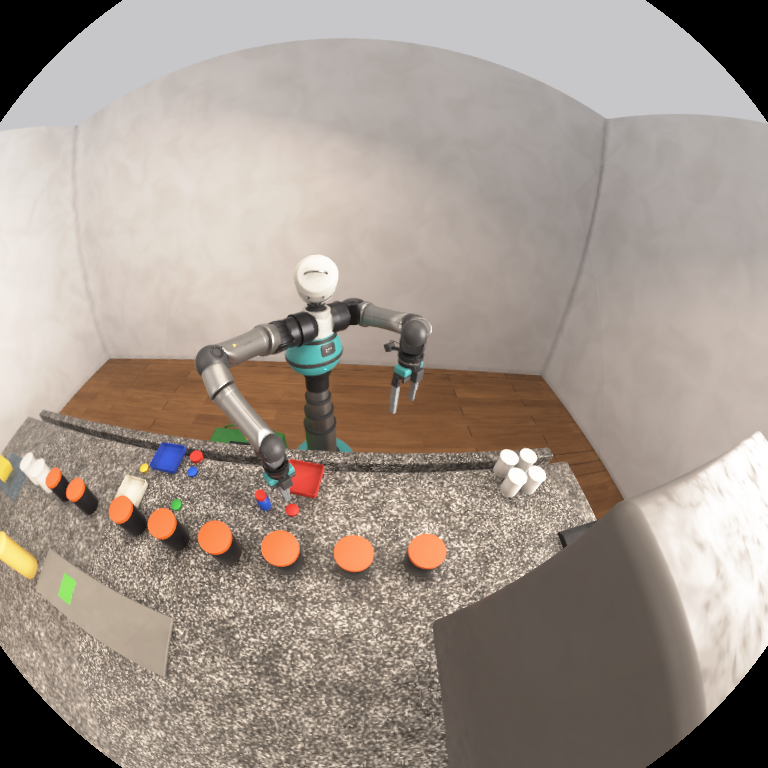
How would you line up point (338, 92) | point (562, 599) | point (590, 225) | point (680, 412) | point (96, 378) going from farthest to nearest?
point (96, 378) → point (590, 225) → point (338, 92) → point (680, 412) → point (562, 599)

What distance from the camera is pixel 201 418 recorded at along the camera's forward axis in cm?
206.2

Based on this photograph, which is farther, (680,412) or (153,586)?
(680,412)

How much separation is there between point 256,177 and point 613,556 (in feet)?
9.09

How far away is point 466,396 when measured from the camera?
105.77 inches

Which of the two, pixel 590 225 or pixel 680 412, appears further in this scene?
pixel 590 225

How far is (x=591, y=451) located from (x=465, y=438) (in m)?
1.36

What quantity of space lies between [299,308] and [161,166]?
2153 mm

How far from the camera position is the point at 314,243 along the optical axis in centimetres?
218.3

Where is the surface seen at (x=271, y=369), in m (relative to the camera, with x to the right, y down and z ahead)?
(-1.166, -0.150, 2.743)

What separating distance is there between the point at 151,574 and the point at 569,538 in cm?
137.1

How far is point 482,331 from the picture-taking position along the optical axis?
110.08 inches

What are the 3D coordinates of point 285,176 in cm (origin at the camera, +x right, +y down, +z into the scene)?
(-82.4, -173.5, 179.1)

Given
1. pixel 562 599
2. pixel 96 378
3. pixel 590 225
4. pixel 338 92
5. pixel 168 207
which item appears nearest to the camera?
pixel 562 599

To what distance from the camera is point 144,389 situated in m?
2.23

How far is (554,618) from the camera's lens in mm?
127

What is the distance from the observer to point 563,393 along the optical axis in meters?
2.74

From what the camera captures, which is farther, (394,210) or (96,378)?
(96,378)

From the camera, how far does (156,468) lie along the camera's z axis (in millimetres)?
788

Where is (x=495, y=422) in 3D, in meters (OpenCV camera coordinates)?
(1.019, 0.352, 2.407)

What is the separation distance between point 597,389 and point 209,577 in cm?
312.0

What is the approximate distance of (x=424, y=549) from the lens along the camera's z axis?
0.63 m

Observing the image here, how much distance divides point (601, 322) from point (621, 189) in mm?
1398
